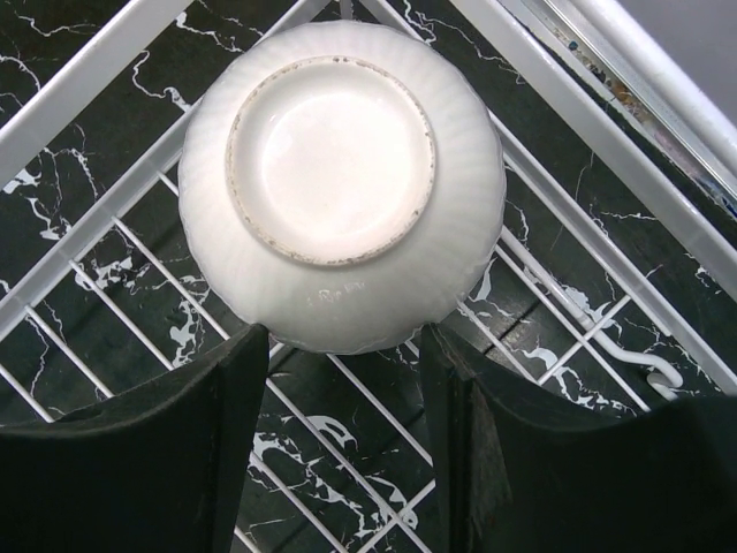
which direction should the gripper slide sideways so it gets farther from the dish rack seen at column 389, row 524?
Answer:
Left.
The white bowl seen at column 341, row 167 is fixed. To meet it, should the dish rack seen at column 389, row 524 go farther from the camera or closer to the camera? Reply with one of those two words.
Answer:
Closer.
In the image, is the dish rack seen at column 389, row 524 up or down from the white bowl seen at column 341, row 167?
Answer:
Down.
